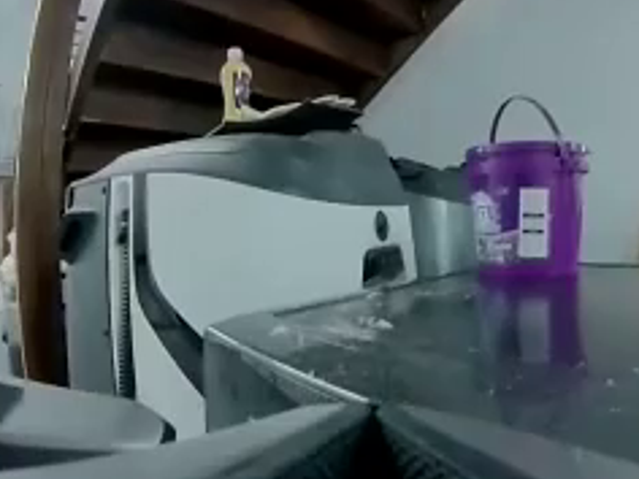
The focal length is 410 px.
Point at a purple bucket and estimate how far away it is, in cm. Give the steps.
Pixel: (523, 185)
Edge pixels: (469, 189), (578, 189)
Apparent size = 578 - 469 = 109 px
Real size ~ 13.6 cm
Distance from the camera = focal length * real size / apparent size = 410 * 13.6 / 109 = 51.2 cm
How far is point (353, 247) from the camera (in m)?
0.624
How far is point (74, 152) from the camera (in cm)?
138.3
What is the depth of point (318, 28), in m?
1.542
